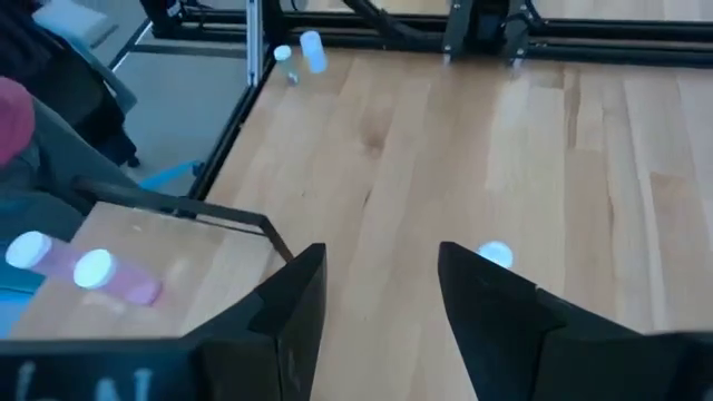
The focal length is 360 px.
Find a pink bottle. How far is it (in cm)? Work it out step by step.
Pixel: (40, 254)
Edges: (79, 285), (89, 252)
Apparent size = sqrt((89 - 79)**2 + (285 - 252)**2) = 34 px
Real size ~ 2.3 cm
Depth = focal length * real size / apparent size = 360 * 2.3 / 34 = 24.4 cm
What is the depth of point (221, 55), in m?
2.036
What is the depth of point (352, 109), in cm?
56.5
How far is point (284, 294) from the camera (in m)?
0.071
